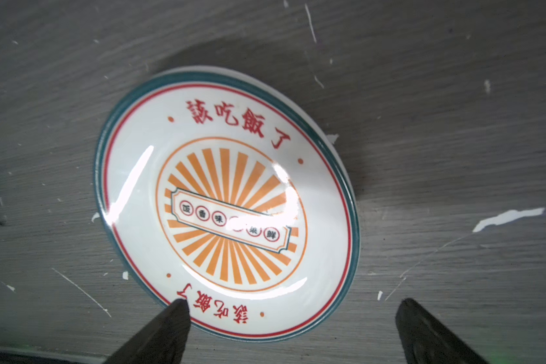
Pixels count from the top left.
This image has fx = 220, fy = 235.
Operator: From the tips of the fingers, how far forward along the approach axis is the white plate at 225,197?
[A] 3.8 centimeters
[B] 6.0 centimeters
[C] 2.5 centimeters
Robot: [B]
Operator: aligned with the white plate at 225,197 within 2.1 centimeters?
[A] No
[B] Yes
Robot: [A]
